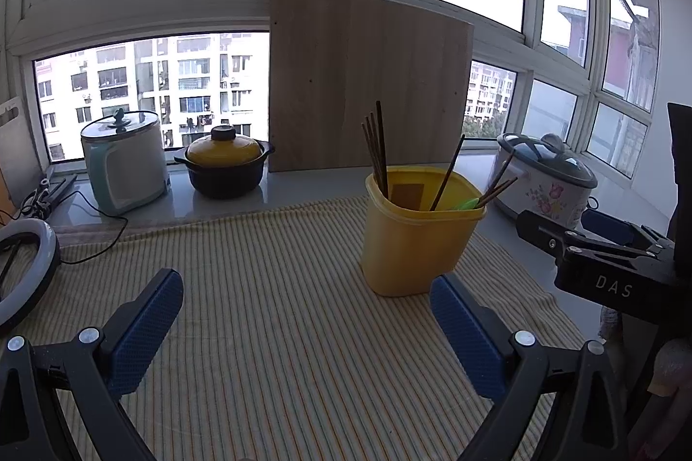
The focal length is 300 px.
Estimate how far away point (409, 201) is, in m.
0.41
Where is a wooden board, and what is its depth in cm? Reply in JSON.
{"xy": [344, 53], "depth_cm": 60.3}
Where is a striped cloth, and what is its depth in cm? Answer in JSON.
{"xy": [282, 360], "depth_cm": 28.0}
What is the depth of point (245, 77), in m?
0.67
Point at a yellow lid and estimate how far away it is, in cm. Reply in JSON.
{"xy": [223, 147], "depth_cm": 54.1}
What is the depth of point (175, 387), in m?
0.23
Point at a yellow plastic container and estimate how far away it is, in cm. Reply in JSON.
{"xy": [409, 248], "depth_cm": 31.7}
